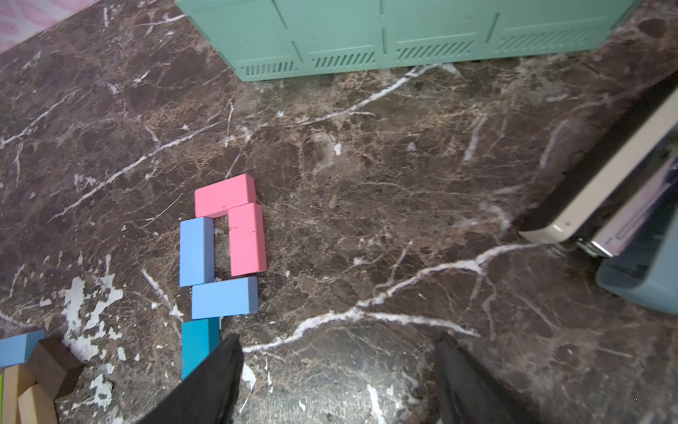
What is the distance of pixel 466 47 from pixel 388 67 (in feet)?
0.218

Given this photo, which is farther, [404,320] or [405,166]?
[405,166]

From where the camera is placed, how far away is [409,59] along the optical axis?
217mm

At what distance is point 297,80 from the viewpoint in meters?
0.256

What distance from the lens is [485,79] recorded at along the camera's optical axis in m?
0.206

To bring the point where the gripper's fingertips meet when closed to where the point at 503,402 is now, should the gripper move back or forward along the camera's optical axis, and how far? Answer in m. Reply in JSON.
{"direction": "back", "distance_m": 0.033}

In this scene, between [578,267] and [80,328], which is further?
[80,328]

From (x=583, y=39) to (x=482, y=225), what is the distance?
0.152 m

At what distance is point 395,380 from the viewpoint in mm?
184

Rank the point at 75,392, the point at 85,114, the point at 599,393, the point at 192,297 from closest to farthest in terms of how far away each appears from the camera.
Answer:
the point at 599,393
the point at 192,297
the point at 75,392
the point at 85,114

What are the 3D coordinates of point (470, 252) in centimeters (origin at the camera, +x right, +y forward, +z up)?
(10.6, 18.6, -2.9)

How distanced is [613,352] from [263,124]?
0.329 m

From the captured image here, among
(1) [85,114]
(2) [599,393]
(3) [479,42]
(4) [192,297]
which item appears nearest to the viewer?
(2) [599,393]

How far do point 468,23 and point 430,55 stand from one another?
0.036 m

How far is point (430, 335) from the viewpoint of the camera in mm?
183

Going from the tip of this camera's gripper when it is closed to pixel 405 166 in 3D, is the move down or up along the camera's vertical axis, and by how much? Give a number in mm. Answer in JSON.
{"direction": "up", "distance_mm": 88}

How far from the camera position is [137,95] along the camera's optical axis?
0.317 m

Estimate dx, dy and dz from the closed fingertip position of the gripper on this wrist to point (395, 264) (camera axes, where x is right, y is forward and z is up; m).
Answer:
(0.049, 0.103, 0.011)

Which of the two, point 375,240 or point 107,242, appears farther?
point 107,242

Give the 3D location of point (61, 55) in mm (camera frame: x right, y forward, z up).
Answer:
(-442, 381, 236)

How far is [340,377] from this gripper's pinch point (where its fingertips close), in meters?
0.124

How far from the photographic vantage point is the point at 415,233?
199mm

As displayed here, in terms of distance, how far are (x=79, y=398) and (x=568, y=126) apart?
52.3cm

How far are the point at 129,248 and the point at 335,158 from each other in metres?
0.257

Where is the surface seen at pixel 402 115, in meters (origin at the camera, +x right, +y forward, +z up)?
(0.061, 0.220, 0.084)

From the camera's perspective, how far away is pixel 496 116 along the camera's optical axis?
7.83 inches

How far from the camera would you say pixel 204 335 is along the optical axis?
21.4 centimetres
